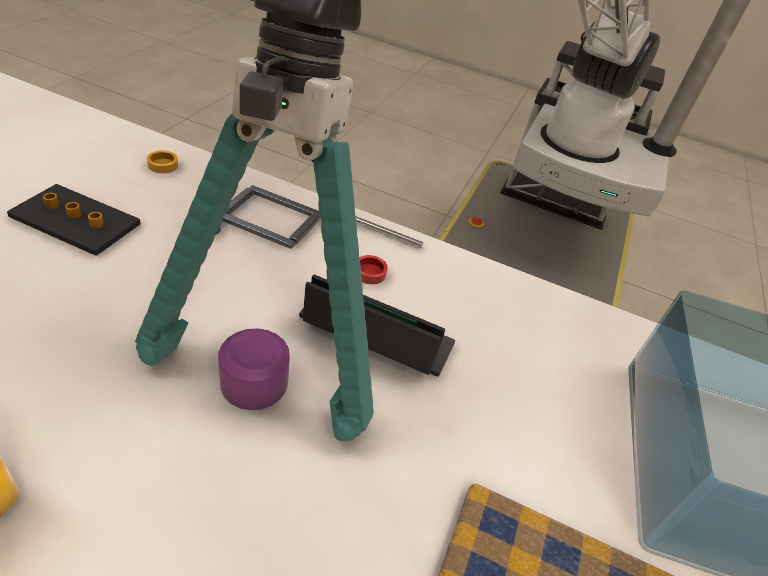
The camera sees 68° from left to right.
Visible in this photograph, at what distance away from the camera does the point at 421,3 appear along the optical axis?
3259 mm

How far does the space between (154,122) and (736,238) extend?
2.496 metres

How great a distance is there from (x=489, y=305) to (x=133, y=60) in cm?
269.9

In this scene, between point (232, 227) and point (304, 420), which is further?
point (232, 227)

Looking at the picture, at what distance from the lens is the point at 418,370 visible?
0.638 meters

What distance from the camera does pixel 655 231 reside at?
2.369m

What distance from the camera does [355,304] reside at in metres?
0.504

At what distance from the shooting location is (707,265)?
7.361 ft

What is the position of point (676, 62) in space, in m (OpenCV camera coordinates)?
(1.493, -1.151, 2.931)

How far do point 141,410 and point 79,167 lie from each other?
0.452m

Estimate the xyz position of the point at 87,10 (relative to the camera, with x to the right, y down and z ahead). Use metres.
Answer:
(-1.629, -1.524, 3.155)

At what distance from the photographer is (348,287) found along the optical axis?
0.488 meters

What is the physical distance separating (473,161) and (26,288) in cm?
215.5

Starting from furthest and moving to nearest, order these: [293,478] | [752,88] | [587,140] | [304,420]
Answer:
[752,88] → [587,140] → [304,420] → [293,478]

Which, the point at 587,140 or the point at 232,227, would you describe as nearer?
the point at 232,227

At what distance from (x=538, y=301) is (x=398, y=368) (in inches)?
9.37

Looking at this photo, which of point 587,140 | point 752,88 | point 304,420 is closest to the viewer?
point 304,420

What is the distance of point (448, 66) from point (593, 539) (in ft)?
10.577

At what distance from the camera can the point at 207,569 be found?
0.465 m

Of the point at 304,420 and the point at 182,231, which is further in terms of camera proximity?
the point at 304,420

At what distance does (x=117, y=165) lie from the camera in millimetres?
853

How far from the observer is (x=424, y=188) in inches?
92.22

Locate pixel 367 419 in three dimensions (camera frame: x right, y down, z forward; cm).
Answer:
(-1.6, 12.6, 55.2)
